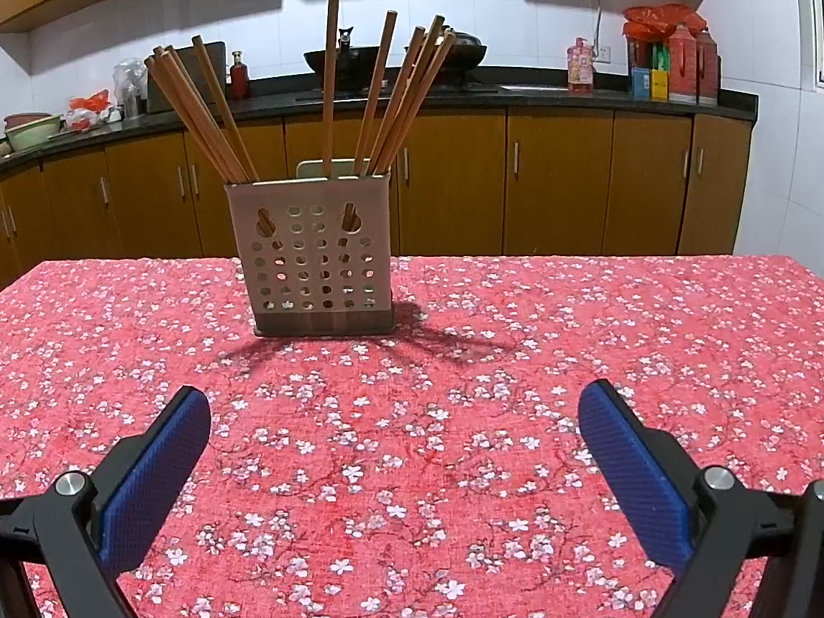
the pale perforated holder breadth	0.128 m
